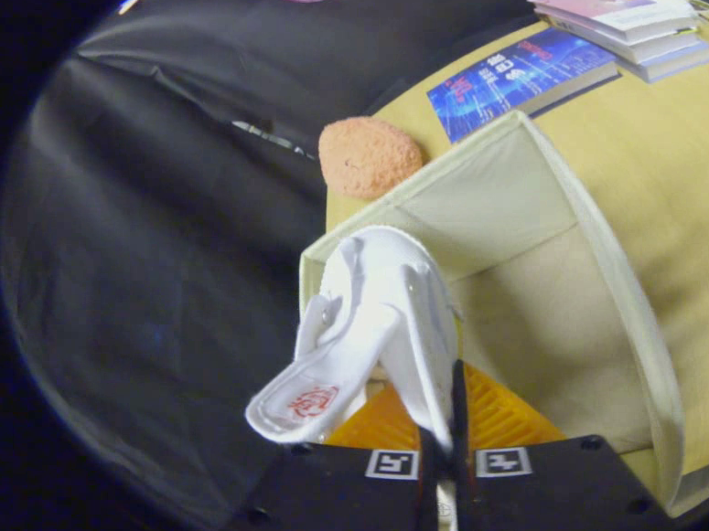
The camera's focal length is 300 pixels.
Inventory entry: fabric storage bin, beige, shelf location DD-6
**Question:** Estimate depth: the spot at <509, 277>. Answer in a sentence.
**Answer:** The spot at <509, 277> sits about 10.8 inches away.

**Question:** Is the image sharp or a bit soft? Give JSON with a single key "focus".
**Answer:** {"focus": "a bit soft"}

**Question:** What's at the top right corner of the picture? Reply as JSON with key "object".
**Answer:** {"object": "stack of books"}

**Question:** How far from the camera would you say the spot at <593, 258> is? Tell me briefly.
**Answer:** Maybe 8.2 inches.

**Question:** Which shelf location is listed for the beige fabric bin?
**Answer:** The beige fabric bin is listed at shelf location DD-6.

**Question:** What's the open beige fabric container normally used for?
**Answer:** Storing and organizing household items

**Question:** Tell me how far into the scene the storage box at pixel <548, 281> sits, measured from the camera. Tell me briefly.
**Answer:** 9.4 inches or so.

